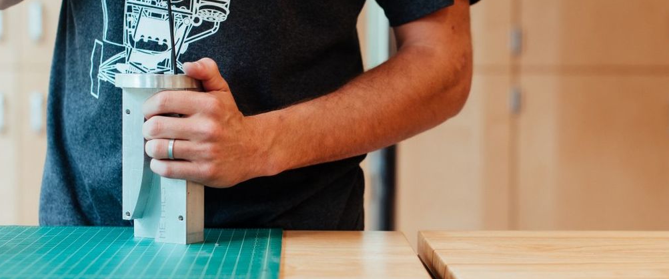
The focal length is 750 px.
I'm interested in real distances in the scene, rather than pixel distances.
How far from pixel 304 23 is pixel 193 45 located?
0.17 m

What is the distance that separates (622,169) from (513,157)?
0.36 metres

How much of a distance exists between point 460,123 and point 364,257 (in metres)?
1.73

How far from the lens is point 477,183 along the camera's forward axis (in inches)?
97.5

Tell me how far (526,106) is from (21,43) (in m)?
1.62

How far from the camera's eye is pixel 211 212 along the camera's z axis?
1036mm

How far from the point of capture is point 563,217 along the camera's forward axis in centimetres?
246

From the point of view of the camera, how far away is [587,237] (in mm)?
903

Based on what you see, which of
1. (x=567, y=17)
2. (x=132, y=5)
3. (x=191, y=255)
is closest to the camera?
(x=191, y=255)

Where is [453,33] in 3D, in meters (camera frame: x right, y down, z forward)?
(0.18, -0.16, 1.15)

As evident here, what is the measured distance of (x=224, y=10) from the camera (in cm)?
102

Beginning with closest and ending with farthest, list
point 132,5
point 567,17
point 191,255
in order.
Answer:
1. point 191,255
2. point 132,5
3. point 567,17

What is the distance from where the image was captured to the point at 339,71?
1131mm

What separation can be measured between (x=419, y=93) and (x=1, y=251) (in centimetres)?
59

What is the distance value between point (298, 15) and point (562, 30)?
157 centimetres

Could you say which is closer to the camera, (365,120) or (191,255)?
(191,255)

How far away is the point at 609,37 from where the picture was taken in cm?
243

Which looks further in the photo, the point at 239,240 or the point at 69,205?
the point at 69,205

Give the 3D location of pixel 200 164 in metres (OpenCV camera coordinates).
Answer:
(-0.15, 0.03, 0.83)

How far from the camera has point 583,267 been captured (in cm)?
73

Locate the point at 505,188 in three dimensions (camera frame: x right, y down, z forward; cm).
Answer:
(57, 16, 248)

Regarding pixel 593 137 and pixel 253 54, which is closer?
pixel 253 54

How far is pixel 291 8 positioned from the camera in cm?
107
